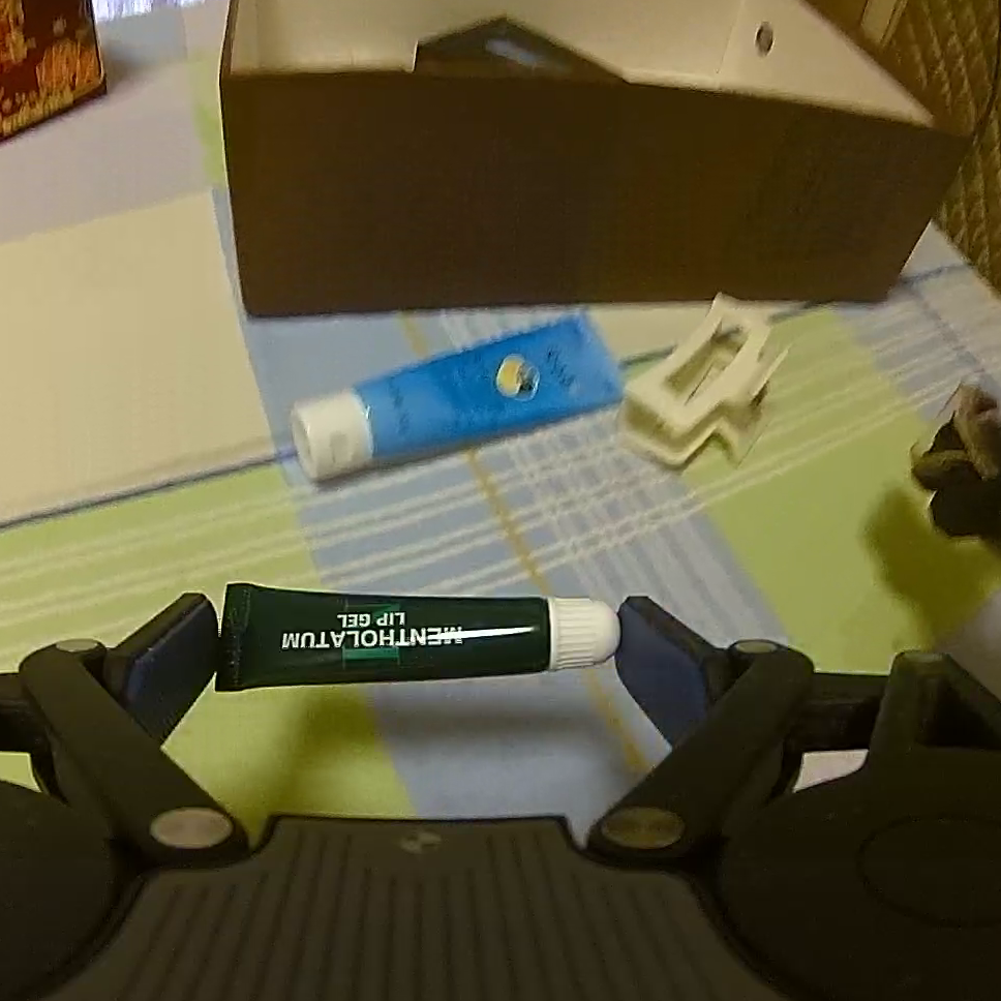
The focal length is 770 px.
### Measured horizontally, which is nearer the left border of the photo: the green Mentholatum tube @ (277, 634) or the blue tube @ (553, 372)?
the green Mentholatum tube

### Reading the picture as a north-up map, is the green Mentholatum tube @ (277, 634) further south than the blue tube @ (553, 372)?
yes

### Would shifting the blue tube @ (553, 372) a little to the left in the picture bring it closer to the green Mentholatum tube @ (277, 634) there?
yes

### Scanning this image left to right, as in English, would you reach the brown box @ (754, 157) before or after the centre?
after

